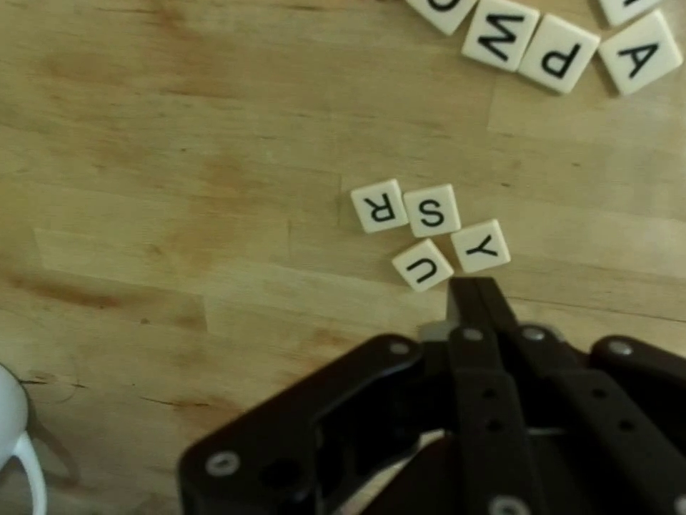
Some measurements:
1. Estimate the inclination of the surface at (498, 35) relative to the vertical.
89°.
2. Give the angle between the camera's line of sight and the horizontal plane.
57°.
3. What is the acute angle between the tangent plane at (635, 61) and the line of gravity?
89°.
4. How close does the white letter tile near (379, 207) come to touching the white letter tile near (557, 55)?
2 inches.
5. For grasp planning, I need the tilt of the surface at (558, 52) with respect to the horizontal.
1°.
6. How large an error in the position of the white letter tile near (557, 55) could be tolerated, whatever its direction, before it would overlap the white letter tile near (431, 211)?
2 inches.
